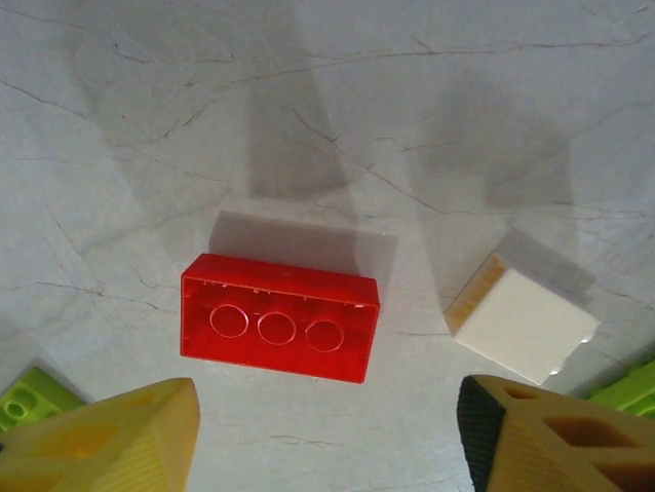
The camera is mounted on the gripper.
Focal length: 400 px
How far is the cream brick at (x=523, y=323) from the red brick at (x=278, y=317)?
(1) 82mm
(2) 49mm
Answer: 1
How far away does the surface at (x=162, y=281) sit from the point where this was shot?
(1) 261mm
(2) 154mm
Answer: 2
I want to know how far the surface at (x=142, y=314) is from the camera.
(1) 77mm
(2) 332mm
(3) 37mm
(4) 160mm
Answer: 4
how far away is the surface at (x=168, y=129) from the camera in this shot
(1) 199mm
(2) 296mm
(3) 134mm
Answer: 3
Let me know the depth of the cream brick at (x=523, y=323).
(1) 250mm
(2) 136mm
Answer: 2
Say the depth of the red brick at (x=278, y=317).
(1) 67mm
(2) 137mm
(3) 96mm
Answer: 2
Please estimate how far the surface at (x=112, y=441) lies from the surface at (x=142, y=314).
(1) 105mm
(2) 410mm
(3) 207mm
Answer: 1
